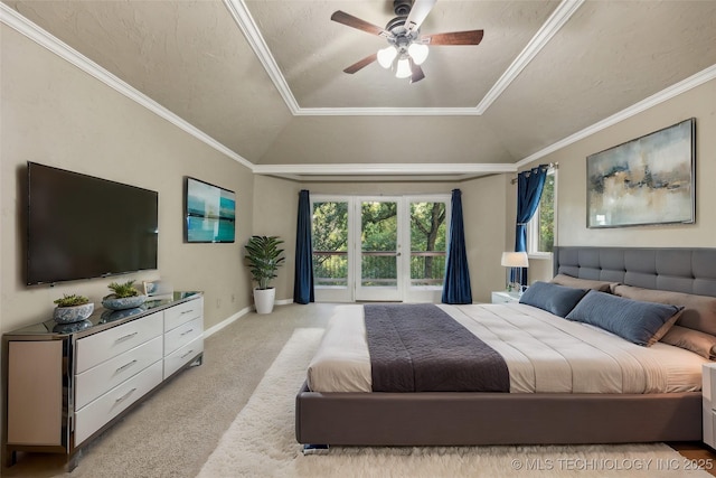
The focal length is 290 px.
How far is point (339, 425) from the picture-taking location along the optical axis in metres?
1.68

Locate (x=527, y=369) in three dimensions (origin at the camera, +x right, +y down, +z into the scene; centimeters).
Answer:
(101, 78, 173)

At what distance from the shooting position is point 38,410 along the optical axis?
5.14 feet

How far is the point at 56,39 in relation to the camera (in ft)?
6.16

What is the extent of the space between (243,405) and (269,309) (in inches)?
108

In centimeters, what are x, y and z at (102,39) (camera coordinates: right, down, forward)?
(-180, -140, 205)

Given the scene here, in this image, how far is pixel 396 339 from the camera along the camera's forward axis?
6.96 feet

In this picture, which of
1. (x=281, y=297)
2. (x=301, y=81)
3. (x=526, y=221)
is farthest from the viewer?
(x=281, y=297)

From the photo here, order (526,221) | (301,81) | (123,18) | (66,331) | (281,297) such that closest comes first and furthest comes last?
1. (66,331)
2. (123,18)
3. (301,81)
4. (526,221)
5. (281,297)

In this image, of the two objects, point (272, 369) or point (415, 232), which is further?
point (415, 232)

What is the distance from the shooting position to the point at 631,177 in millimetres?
2701

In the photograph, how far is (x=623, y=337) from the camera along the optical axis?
204 cm

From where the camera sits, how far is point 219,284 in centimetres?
403

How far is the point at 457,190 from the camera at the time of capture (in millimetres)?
5387

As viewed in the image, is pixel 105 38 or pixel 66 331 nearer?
pixel 66 331

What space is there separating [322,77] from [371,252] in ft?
10.8

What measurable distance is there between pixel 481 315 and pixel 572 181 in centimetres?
214

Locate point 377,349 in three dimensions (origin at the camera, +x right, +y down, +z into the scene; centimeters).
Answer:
(13, 73, 193)

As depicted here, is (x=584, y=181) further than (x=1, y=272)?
Yes

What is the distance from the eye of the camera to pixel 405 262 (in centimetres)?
562

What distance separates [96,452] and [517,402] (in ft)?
8.21

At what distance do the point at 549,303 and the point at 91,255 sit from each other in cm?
384

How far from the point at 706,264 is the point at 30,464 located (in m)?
4.48
